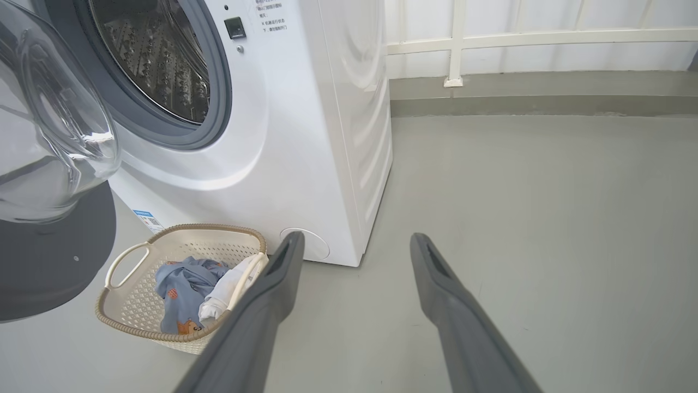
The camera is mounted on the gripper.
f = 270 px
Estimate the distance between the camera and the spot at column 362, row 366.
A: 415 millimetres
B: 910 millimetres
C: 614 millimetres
A

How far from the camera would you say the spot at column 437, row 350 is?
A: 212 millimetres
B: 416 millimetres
B

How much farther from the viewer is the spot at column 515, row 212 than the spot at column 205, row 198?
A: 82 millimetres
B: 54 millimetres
A

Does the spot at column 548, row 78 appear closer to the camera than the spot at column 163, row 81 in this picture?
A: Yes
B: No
B

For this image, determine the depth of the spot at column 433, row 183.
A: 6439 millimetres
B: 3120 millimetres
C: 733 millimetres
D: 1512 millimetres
C

